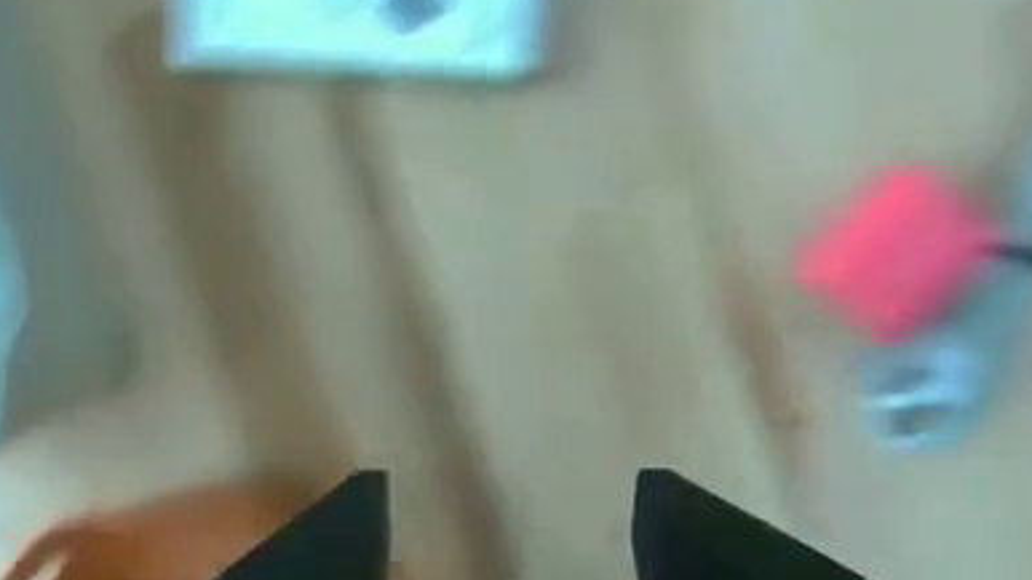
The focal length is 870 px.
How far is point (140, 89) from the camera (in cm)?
30.9
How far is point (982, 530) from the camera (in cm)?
26.8
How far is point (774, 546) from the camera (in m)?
0.083
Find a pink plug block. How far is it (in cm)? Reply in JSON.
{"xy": [899, 255], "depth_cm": 23.0}
